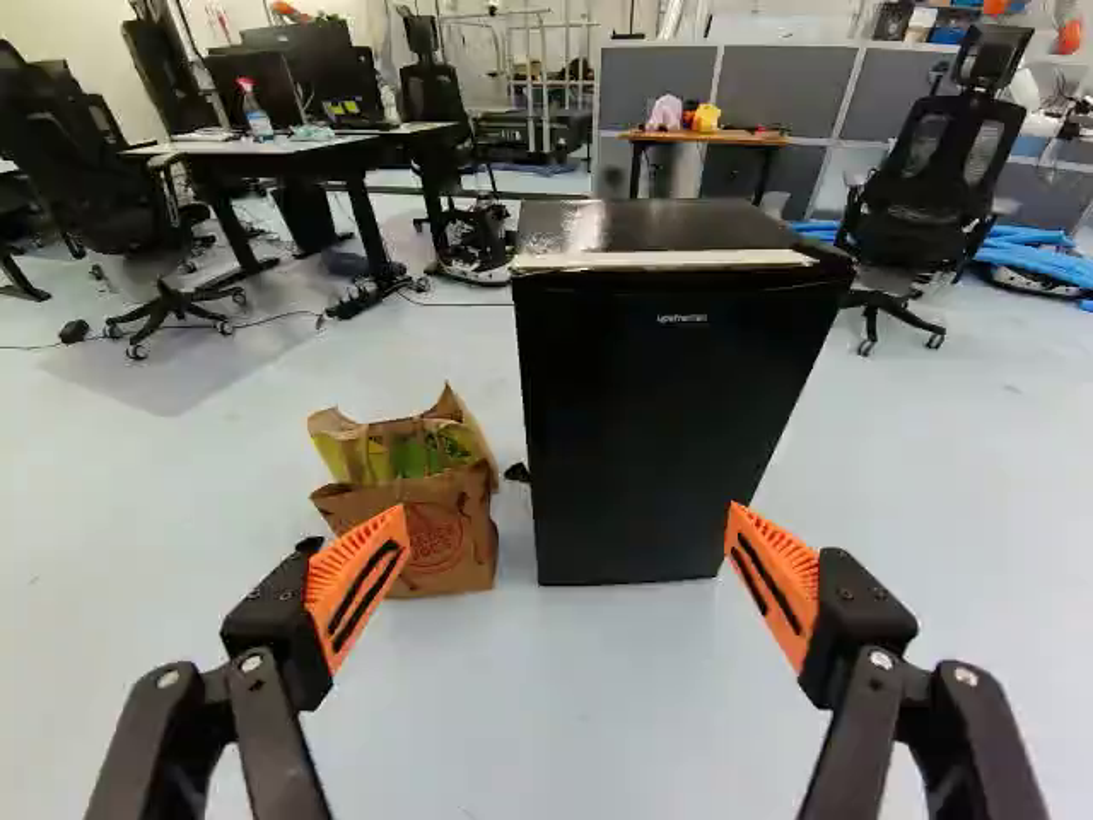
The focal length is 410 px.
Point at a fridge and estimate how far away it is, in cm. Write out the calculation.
Location: (665, 410)
Edge pixels: (521, 388), (803, 388)
Span in pixels = 803 - 521 = 282 px
Physical span ≈ 45.4 cm
Depth = focal length * physical span / span in pixels = 410 * 45.4 / 282 = 66.0 cm
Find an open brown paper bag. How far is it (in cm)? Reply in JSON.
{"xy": [427, 521], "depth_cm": 93.1}
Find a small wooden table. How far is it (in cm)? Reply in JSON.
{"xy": [704, 139], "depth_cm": 251.3}
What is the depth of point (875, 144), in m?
2.68
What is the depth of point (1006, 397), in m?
1.64
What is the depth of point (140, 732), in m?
0.09
